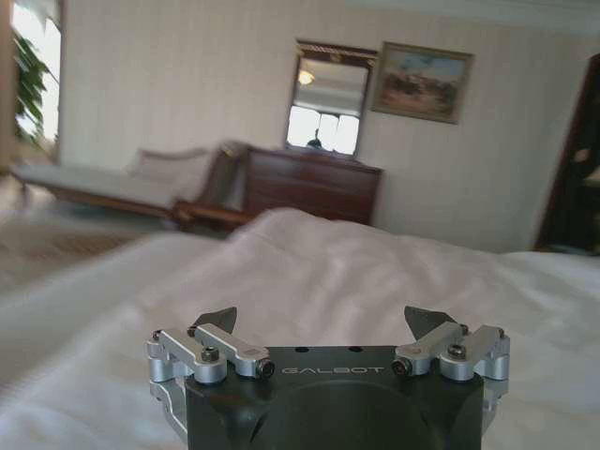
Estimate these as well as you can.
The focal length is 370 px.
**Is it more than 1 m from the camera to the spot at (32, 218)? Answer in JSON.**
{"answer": true}

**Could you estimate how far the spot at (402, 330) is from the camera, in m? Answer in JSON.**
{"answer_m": 0.63}

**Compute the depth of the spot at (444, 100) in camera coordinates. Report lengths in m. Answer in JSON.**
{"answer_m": 3.31}

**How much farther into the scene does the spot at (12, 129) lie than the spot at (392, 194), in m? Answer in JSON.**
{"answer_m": 0.53}

